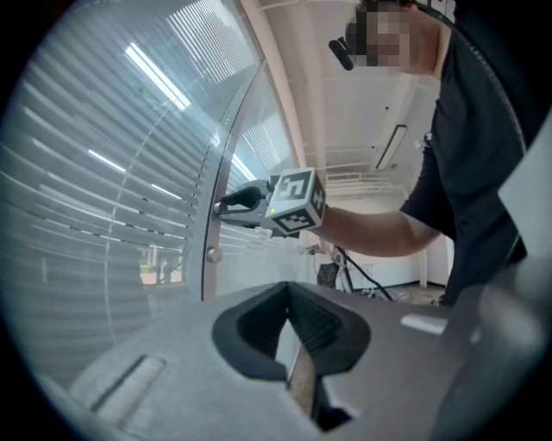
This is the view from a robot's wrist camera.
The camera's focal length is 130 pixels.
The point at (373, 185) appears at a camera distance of 2838 millimetres.
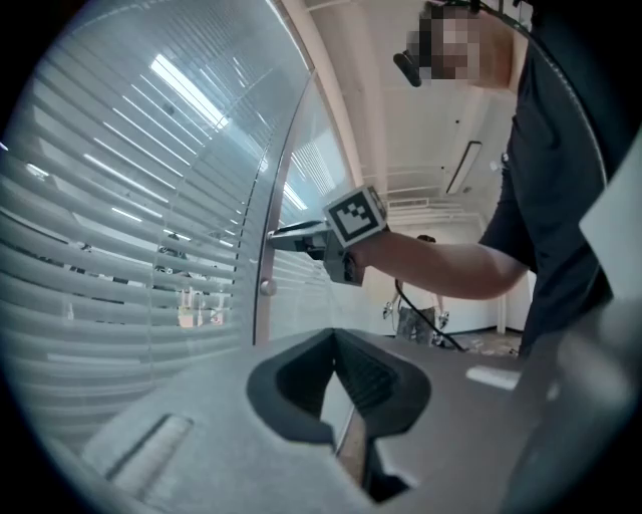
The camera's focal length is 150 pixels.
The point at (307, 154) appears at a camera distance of 530 millimetres.
